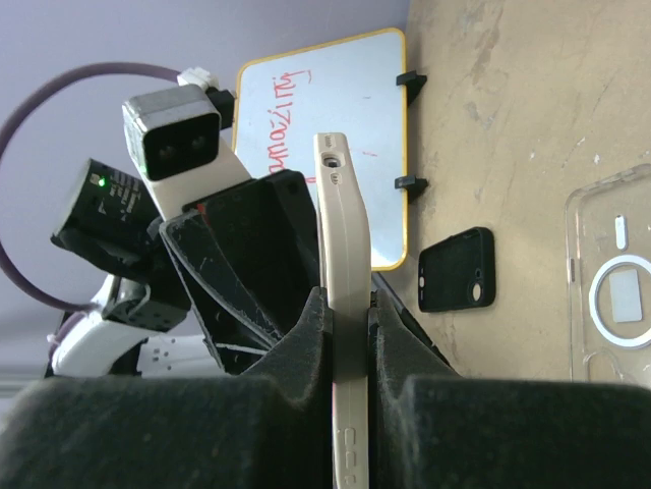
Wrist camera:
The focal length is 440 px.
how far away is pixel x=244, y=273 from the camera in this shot 24.2 cm
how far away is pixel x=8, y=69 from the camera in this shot 66.9 cm
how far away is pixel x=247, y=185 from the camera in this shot 25.4 cm
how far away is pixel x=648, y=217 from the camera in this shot 23.8 cm
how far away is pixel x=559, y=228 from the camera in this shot 31.0 cm
